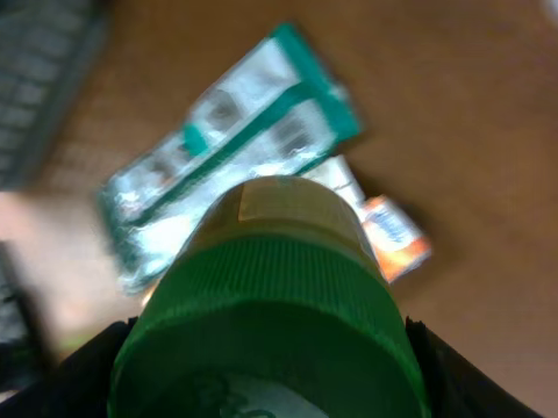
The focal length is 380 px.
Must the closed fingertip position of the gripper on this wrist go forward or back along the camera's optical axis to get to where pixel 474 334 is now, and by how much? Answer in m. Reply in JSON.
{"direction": "forward", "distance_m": 0.175}

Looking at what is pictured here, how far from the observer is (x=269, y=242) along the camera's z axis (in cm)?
8.2

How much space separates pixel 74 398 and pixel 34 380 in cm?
51.7

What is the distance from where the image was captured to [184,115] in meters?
0.421

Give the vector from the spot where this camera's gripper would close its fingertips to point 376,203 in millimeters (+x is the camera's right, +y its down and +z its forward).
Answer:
(77, -38, 190)

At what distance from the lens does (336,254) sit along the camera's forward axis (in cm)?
8.6

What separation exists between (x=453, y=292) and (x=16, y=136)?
0.556m

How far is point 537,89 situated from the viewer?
272mm

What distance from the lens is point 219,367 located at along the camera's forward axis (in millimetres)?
71

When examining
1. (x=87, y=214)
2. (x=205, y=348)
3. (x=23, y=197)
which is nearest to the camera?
(x=205, y=348)

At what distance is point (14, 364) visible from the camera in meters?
0.448

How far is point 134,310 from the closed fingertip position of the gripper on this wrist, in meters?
0.370

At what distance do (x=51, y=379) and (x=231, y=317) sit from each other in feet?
0.108

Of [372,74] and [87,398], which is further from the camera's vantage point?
[372,74]

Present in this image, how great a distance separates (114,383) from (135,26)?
0.514 meters

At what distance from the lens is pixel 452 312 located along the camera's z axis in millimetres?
278

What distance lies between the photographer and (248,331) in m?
0.068

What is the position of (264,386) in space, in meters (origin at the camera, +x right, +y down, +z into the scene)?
(-0.003, 0.034, 0.071)

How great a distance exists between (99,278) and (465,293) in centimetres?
39.6

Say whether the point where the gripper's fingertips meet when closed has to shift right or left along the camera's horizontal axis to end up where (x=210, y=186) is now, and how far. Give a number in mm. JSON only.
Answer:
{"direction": "left", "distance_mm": 63}

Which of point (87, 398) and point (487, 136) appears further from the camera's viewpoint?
point (487, 136)

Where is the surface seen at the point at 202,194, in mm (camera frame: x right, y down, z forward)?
(-77, -15, 376)

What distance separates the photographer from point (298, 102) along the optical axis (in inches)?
13.29

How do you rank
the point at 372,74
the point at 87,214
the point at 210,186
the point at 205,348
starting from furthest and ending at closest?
the point at 87,214
the point at 210,186
the point at 372,74
the point at 205,348

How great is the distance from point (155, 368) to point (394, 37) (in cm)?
33.0

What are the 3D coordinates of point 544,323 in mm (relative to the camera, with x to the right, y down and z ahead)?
(174, 75, 254)

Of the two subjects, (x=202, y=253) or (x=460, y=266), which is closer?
(x=202, y=253)
